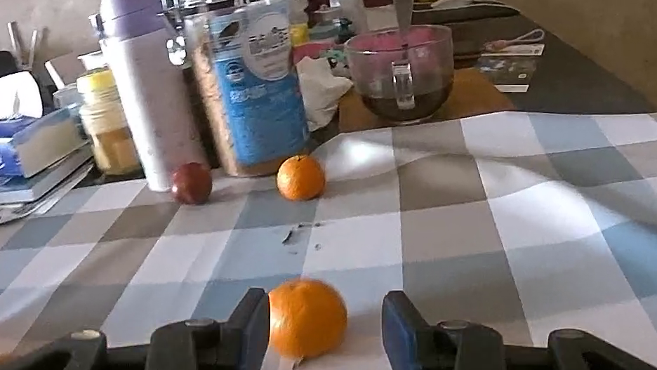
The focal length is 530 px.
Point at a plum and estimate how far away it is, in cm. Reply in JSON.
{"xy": [192, 183], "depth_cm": 43.5}
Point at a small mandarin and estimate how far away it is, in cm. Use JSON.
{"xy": [301, 177], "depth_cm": 40.7}
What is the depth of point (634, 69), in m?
1.440
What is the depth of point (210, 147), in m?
0.502
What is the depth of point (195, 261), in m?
0.362
